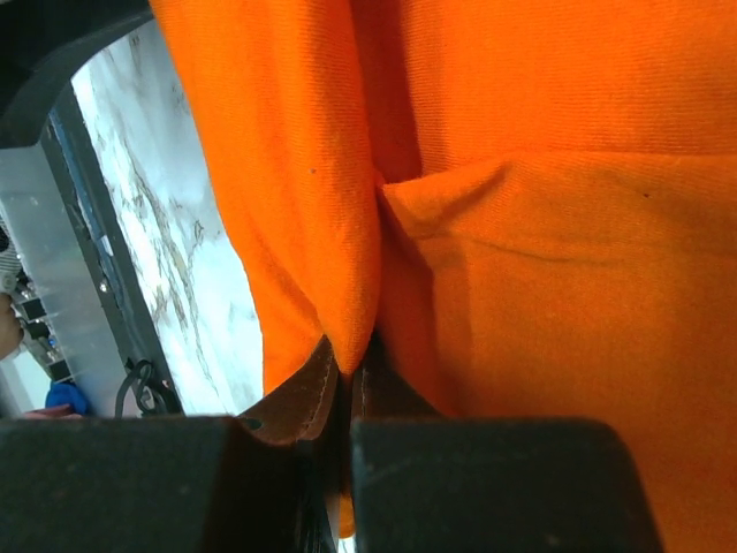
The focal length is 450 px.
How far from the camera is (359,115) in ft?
0.34

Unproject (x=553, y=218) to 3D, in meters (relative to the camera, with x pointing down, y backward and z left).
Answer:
(-0.012, -0.087, -0.035)

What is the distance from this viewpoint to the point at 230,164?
138mm

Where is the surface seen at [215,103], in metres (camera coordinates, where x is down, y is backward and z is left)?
(-0.049, -0.126, 0.044)

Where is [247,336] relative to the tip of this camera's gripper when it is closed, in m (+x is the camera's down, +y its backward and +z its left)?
(0.009, -0.073, 0.055)

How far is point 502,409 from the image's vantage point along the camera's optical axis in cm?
11.3

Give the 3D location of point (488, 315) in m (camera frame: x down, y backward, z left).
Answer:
(0.009, -0.107, -0.028)

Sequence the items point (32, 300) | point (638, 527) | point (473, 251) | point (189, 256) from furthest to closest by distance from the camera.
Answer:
1. point (32, 300)
2. point (189, 256)
3. point (473, 251)
4. point (638, 527)

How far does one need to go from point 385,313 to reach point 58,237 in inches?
18.38

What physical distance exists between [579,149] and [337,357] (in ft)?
0.24

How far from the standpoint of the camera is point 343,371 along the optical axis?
0.361 ft

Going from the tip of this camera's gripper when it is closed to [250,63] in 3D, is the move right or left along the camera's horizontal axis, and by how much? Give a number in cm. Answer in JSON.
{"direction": "left", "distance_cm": 2.4}

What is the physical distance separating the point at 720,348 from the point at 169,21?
0.16 meters

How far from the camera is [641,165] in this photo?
0.237ft

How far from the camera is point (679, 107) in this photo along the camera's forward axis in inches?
2.70

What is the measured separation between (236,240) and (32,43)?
3.35 inches

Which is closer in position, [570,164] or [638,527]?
[638,527]

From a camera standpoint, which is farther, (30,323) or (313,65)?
(30,323)

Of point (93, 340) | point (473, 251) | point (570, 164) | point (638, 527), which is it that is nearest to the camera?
point (638, 527)

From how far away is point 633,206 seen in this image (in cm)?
7.6

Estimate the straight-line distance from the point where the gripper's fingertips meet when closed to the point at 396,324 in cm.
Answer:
3.1

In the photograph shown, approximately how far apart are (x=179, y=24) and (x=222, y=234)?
0.09 meters

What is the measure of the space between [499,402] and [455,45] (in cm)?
8.3

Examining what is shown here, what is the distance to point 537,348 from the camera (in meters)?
0.10

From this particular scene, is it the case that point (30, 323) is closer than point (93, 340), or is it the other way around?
point (93, 340)

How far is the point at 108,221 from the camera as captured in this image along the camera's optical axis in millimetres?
323

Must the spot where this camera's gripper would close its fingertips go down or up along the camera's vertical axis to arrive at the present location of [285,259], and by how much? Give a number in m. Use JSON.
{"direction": "up", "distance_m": 0.025}
